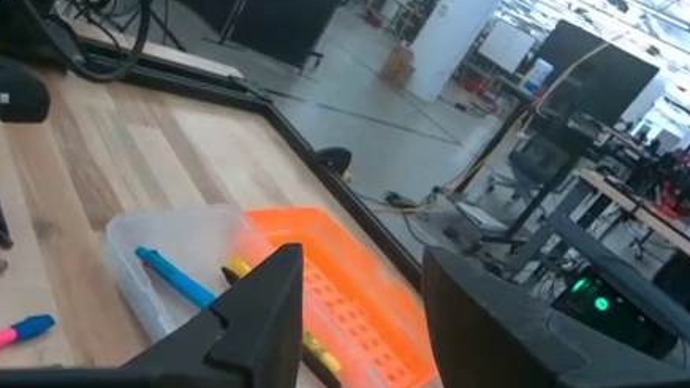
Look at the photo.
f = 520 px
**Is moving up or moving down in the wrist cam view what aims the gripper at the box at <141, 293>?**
down

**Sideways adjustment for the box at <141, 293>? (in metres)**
left 0.128

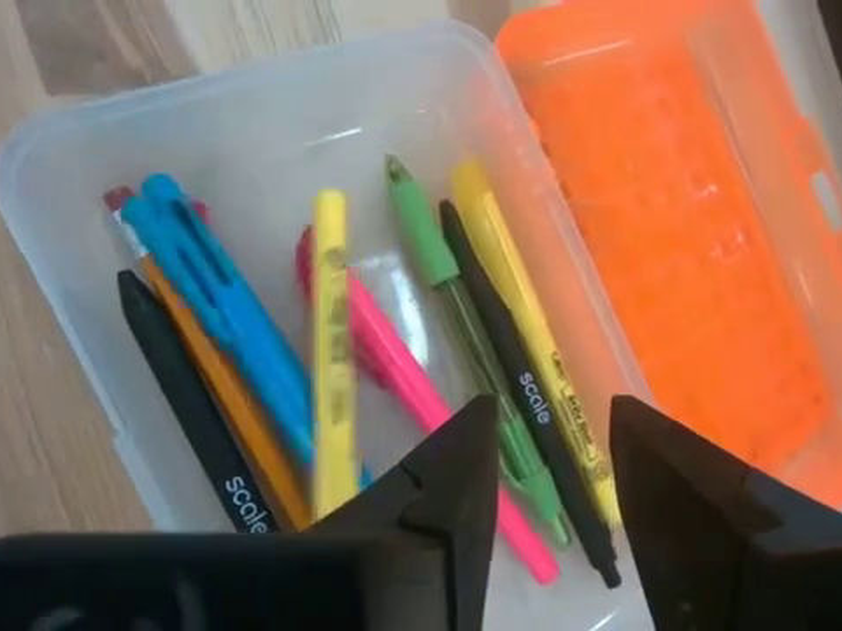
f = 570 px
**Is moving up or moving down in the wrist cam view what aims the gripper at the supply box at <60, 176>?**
up

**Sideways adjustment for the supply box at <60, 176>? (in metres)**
left 0.113

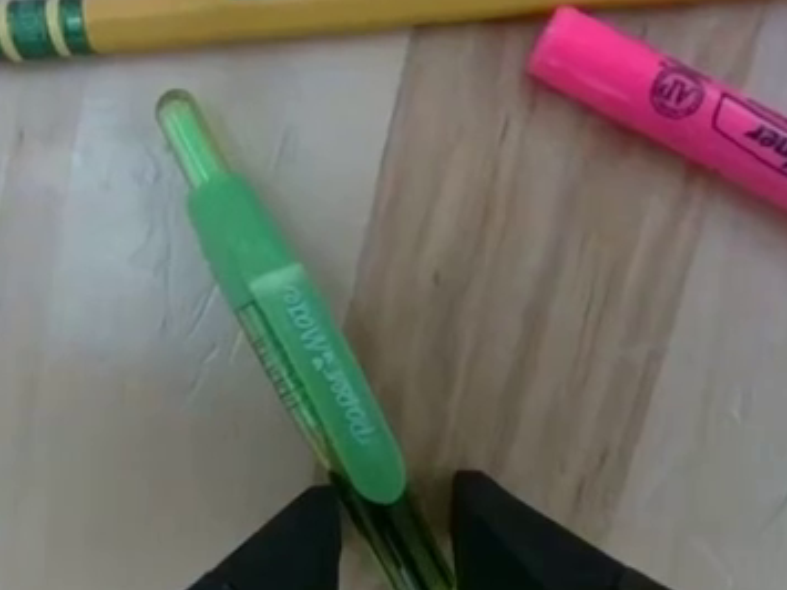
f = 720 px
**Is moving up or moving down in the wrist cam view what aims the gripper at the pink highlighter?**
up

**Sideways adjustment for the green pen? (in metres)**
left 0.016

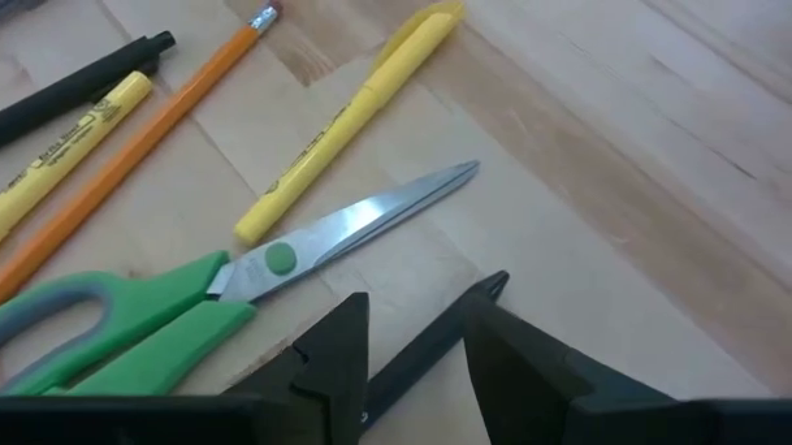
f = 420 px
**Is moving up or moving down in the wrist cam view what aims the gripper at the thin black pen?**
down

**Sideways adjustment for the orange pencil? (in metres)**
left 0.104

